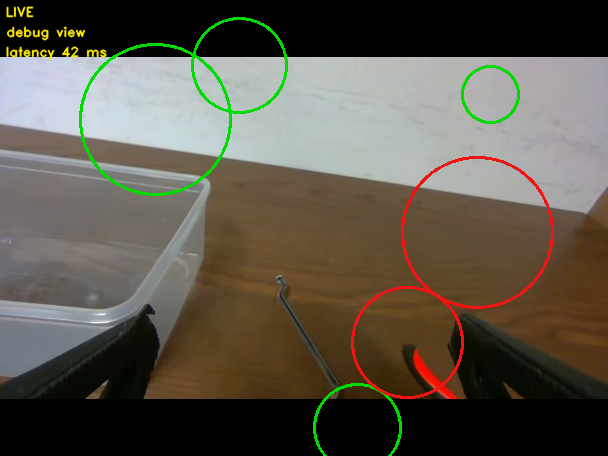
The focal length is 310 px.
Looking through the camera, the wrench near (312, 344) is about 0.285 metres away.
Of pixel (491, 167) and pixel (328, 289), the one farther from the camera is pixel (491, 167).
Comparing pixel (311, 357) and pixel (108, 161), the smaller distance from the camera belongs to pixel (311, 357).
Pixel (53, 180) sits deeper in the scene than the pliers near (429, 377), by 0.047 metres.
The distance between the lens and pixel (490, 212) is 0.565 metres.
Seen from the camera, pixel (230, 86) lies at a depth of 0.526 metres.
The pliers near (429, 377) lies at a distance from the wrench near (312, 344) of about 0.105 metres.
